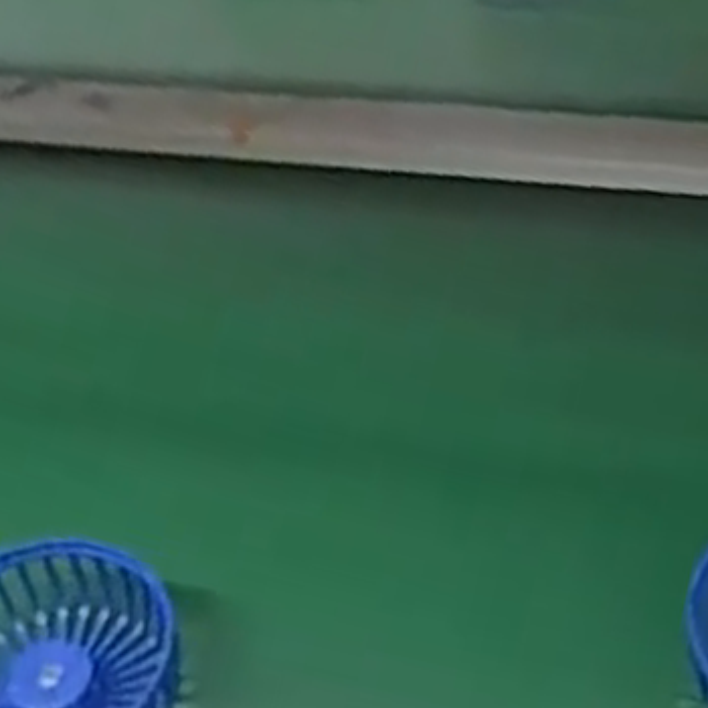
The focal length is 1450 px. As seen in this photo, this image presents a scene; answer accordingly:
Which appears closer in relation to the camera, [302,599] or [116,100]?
[116,100]

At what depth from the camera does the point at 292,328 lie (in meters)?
0.843

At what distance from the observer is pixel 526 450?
85.6 centimetres

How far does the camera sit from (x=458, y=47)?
34.08 inches

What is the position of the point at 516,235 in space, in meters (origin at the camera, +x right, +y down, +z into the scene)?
(0.092, -0.066, 0.825)

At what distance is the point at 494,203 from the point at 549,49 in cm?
9.9

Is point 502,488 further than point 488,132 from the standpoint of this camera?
Yes

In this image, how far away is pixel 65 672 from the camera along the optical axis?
47.7 centimetres

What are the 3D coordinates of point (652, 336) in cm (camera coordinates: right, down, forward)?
(17.0, -1.0, 82.7)

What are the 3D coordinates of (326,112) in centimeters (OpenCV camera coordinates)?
(-1.3, -11.6, 71.4)

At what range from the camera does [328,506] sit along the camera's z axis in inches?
34.13

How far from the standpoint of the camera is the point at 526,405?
0.851 m

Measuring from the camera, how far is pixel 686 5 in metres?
0.809

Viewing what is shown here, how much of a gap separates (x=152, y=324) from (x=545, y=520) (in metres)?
0.257

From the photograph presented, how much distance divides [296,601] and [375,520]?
2.70 inches

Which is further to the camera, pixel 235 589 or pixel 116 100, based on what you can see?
pixel 235 589

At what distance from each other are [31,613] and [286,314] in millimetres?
360

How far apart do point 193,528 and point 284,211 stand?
19.6 centimetres

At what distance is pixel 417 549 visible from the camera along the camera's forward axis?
0.867 metres

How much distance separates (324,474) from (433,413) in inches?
2.93

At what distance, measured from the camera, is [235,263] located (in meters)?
0.829
